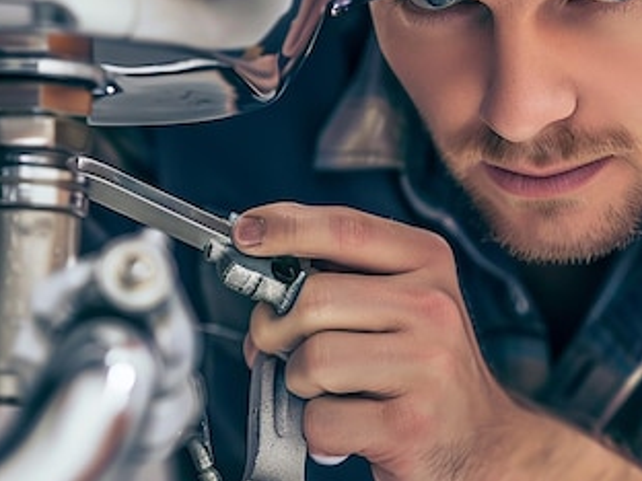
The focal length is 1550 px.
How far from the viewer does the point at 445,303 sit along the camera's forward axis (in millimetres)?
620

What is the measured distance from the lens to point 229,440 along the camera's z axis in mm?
907

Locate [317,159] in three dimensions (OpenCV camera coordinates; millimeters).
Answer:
(-2, -45, 871)

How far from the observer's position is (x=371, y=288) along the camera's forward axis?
580 millimetres

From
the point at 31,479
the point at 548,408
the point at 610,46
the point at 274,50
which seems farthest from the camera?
the point at 548,408

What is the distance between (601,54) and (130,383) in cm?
39

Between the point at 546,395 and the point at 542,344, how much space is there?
28mm

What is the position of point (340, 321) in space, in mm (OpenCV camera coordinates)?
(7, 29, 555)

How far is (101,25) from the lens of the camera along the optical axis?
0.37m

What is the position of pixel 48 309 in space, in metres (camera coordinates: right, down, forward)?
(-0.06, 0.02, 0.36)

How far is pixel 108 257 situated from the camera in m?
0.36

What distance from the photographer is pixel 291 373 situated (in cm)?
53

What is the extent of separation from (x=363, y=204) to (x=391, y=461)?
0.26 m

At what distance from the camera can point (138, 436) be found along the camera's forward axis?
0.35 metres

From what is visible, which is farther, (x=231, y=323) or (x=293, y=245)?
(x=231, y=323)

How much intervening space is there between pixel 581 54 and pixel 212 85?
28 cm

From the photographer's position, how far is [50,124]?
41 cm

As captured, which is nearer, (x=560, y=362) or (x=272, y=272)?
(x=272, y=272)

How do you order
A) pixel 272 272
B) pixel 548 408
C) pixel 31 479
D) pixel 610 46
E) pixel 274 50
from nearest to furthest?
1. pixel 31 479
2. pixel 274 50
3. pixel 272 272
4. pixel 610 46
5. pixel 548 408

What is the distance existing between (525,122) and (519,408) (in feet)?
0.46

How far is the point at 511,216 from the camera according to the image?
0.77 meters

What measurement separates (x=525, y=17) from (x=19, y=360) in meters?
0.35

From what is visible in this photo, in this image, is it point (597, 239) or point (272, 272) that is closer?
point (272, 272)
